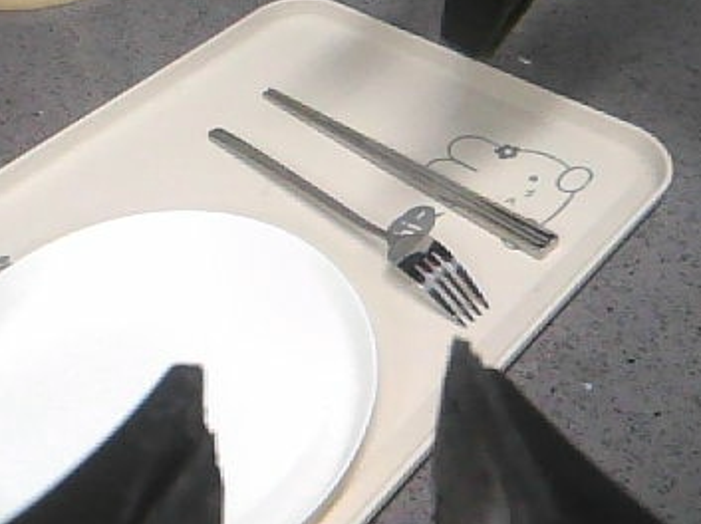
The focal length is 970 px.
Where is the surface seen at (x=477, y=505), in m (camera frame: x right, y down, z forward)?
(0.013, 0.026, 0.105)

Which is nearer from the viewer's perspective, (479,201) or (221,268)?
(221,268)

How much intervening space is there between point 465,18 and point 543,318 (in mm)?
131

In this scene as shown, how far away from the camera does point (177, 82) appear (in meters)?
0.546

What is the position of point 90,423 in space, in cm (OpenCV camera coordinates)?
(-10.3, 6.4, 38.9)

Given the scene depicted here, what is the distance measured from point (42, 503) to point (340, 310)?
323 millimetres

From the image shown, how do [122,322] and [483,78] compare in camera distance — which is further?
[483,78]

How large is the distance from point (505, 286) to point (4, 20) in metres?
0.377

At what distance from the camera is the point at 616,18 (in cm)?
57.2

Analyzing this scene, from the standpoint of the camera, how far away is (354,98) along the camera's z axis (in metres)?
0.530

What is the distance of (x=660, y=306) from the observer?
1.383 ft

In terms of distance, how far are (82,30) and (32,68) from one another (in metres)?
0.045

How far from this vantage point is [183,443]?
100 mm

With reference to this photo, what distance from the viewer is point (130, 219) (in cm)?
44.3

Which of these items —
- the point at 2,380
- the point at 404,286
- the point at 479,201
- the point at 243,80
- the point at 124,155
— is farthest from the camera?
the point at 243,80

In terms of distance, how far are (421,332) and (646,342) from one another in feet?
0.303

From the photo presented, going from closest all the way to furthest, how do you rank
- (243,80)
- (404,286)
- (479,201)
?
(404,286) → (479,201) → (243,80)

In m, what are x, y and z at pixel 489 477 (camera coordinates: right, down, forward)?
(0.014, 0.022, 0.101)

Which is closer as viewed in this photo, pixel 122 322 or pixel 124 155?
pixel 122 322

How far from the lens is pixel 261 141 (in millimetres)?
509

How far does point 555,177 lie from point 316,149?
0.121 m

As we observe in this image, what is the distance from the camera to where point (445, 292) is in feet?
1.375

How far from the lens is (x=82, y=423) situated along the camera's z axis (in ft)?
1.275
